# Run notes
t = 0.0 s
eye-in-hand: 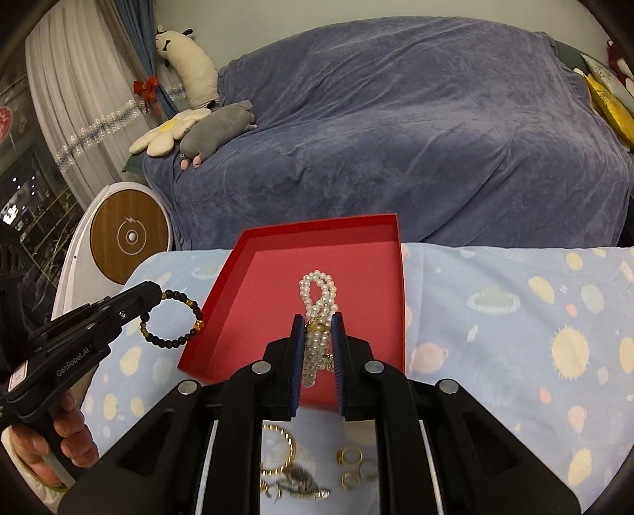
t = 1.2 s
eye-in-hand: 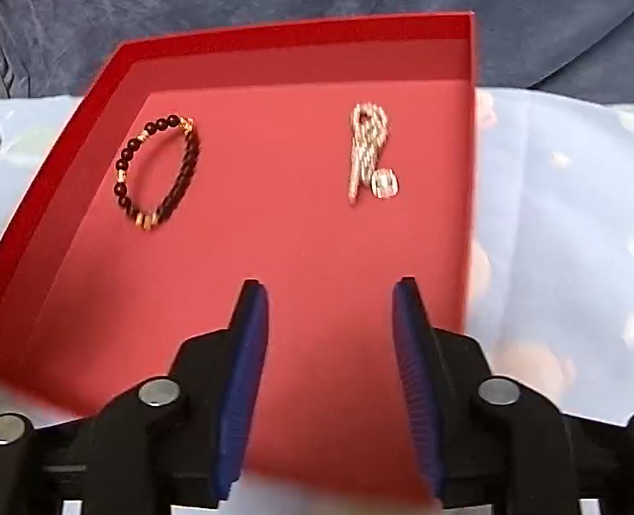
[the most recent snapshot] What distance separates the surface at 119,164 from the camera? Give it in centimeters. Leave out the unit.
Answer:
32.5
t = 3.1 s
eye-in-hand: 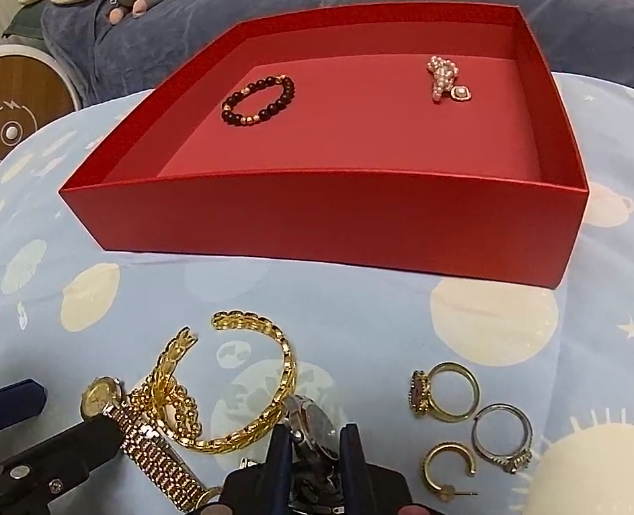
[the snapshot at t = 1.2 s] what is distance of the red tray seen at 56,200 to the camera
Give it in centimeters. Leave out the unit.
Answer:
29.1
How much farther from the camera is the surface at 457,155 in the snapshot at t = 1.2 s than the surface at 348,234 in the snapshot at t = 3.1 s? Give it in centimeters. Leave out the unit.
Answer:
10.8
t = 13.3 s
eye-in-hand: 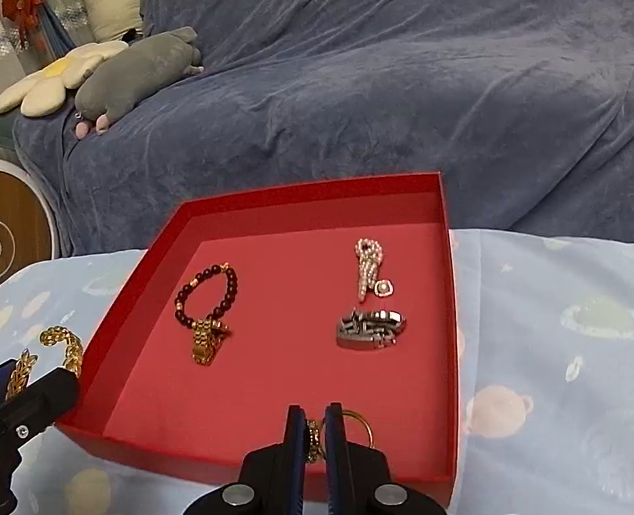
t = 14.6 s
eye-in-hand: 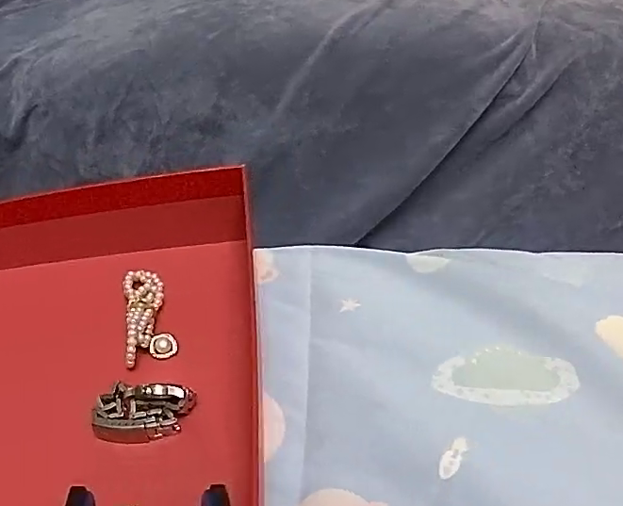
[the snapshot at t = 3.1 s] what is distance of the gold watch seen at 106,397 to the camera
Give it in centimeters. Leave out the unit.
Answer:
15.2
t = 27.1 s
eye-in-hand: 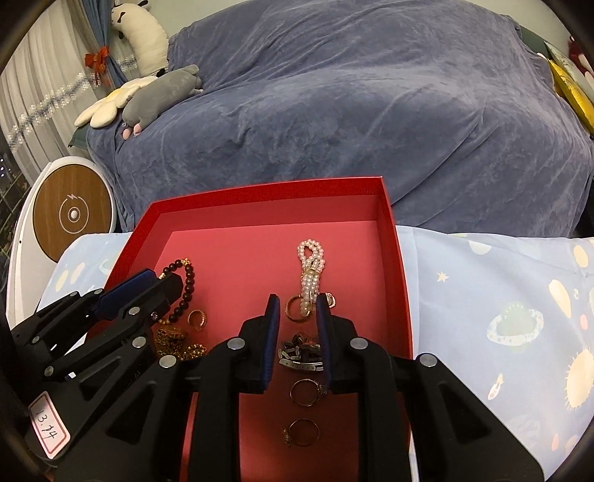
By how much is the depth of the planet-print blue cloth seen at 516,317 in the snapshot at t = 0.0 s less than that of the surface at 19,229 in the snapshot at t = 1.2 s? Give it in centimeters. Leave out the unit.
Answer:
6.4
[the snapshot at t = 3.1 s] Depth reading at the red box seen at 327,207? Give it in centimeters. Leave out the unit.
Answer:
15.0
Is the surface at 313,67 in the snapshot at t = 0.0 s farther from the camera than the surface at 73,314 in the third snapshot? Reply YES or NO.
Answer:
YES
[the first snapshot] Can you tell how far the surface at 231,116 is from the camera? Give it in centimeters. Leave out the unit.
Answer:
101.2
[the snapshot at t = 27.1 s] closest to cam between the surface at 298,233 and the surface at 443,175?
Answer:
surface at 298,233
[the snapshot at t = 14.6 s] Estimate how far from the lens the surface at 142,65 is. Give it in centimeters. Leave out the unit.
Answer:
68.9
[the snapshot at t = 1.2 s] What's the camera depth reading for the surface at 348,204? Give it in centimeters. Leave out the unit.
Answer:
27.0
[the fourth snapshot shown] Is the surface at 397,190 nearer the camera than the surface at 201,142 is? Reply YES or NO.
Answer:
YES
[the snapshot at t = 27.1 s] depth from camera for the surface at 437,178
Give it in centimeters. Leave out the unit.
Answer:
51.7
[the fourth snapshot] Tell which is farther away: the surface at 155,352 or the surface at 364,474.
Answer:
surface at 155,352
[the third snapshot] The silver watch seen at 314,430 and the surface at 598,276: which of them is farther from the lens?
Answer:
surface at 598,276
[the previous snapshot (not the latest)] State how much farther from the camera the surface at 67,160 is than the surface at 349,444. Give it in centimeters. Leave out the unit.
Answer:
50.3
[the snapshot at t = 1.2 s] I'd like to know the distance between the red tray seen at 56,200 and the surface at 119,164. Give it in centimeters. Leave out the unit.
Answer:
5.3
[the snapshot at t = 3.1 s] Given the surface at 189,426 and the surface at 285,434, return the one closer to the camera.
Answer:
surface at 285,434
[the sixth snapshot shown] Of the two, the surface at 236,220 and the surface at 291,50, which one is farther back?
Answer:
surface at 291,50
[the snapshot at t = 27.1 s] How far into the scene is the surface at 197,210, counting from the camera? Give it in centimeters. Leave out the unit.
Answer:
21.9
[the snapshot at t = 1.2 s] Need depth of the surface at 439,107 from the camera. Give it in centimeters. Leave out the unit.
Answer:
28.6
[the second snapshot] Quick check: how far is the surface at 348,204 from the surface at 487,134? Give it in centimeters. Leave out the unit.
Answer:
8.5
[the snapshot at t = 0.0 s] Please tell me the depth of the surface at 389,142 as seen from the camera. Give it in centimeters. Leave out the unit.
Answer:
64.4
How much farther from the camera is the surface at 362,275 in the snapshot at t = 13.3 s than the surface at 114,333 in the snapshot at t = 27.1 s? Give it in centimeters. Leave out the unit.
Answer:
21.7
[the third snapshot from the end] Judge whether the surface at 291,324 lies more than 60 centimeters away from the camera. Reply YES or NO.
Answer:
NO
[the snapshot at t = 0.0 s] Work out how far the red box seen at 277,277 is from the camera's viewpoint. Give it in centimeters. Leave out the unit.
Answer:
35.6
